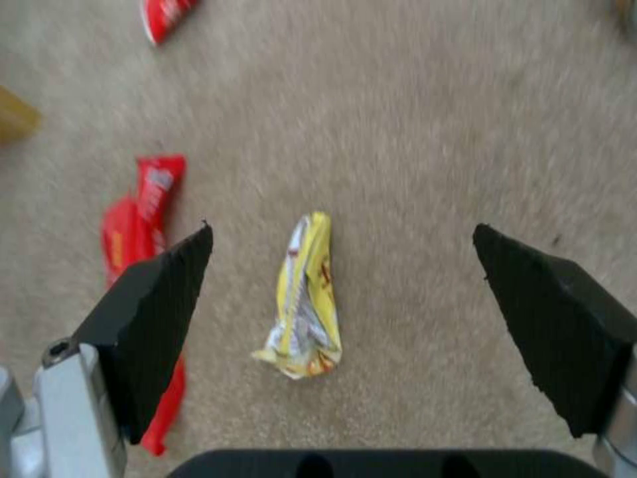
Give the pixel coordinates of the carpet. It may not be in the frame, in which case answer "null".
(431,119)
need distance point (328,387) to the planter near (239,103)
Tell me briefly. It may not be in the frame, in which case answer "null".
null
